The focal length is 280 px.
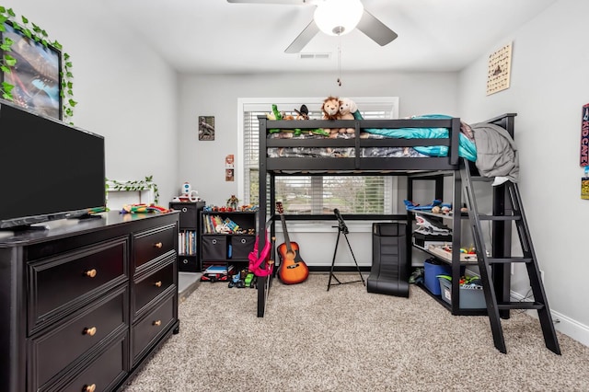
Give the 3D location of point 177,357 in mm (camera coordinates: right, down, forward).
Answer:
(-719, 989, 1690)

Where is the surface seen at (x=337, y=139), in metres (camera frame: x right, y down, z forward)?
(0.34, -0.45, 2.21)

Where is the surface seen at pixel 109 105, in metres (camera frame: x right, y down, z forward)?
(-1.47, -0.72, 2.21)

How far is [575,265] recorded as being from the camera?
194 centimetres

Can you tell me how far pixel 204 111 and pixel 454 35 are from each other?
9.16 feet

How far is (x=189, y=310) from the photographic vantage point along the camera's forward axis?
2357 millimetres

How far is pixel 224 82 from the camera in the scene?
3438 millimetres

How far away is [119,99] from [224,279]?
2013 millimetres

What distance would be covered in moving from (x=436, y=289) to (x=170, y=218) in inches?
95.7

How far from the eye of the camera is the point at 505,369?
1594 millimetres

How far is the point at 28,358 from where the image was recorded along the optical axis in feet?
2.96

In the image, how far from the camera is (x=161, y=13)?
2271mm

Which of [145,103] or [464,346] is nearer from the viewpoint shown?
[464,346]

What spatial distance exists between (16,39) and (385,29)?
222 cm

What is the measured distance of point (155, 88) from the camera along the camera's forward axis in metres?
2.88

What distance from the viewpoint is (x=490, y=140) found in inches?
87.3

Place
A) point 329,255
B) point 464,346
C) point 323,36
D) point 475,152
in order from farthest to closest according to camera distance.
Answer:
point 329,255 > point 323,36 > point 475,152 > point 464,346

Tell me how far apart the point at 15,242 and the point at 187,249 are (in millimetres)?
2375

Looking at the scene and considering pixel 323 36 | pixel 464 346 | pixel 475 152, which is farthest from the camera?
pixel 323 36

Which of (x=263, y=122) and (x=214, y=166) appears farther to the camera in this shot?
(x=214, y=166)

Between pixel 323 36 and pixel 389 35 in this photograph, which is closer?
pixel 389 35

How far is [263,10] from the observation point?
87.6 inches

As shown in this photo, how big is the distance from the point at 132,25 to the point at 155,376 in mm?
2764
